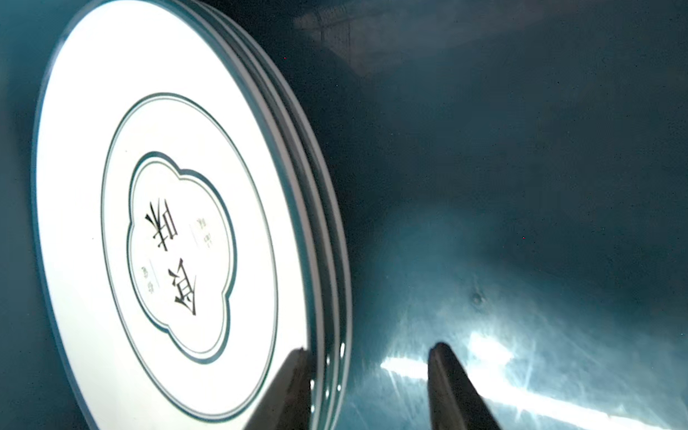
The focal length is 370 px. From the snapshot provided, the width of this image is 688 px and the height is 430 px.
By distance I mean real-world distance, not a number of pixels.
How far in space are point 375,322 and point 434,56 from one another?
0.092 metres

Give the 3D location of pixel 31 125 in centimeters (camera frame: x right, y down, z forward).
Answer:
(-17.2, -4.8, 21.5)

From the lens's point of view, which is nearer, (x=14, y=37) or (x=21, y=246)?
(x=14, y=37)

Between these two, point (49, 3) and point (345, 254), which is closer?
point (345, 254)

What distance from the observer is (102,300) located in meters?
0.210

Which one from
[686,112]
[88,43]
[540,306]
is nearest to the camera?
[686,112]

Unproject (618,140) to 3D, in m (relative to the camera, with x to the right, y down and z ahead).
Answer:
(0.071, -0.018, 0.090)

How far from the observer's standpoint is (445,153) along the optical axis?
0.117 meters

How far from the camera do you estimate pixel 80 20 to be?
0.487ft

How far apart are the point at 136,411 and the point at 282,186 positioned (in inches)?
6.05

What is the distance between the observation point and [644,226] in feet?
0.302

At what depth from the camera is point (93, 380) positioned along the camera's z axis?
0.212m

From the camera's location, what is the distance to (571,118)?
9.5cm

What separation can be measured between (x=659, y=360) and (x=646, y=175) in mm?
45

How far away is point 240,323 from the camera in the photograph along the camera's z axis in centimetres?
14.9

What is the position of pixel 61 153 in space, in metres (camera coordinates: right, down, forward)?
(-0.140, -0.030, 0.194)

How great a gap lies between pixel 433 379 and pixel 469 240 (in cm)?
4.2

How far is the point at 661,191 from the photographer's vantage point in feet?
0.289

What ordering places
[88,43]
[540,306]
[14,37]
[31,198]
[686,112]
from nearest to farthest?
[686,112] < [540,306] < [88,43] < [14,37] < [31,198]

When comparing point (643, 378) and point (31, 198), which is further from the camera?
point (31, 198)

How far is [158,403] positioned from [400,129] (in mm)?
165

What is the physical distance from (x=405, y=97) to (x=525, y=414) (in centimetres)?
10.0

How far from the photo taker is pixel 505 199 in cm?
11.0
